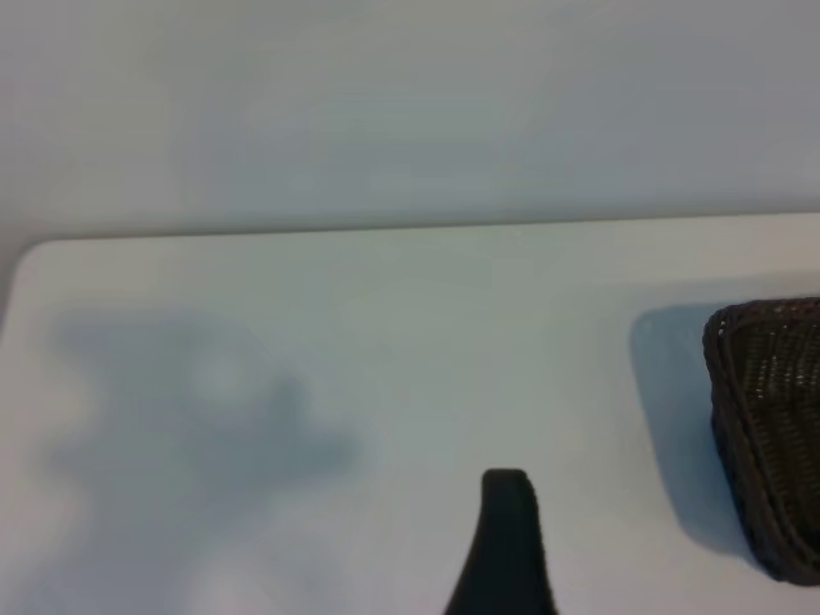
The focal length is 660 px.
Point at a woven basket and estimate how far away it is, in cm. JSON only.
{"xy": [761, 345], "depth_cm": 59.4}
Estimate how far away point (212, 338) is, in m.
0.616
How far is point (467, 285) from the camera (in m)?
0.665
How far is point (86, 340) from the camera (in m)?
0.614
